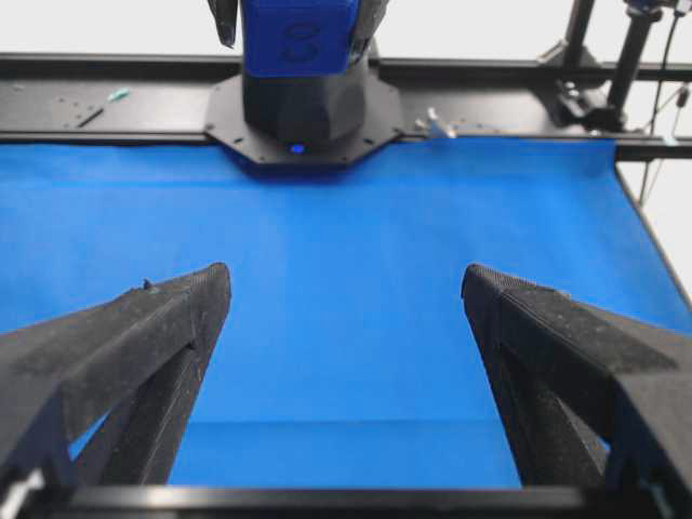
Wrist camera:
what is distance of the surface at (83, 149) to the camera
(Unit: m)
0.680 m or so.

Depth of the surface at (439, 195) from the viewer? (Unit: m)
Close to 0.656 m.

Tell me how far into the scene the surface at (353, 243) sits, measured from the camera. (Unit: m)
It's 0.601 m away.

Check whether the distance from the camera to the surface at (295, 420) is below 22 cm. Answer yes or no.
No

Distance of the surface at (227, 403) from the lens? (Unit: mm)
It's about 475 mm away.

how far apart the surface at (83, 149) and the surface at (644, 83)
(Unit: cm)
approx 66.2 cm

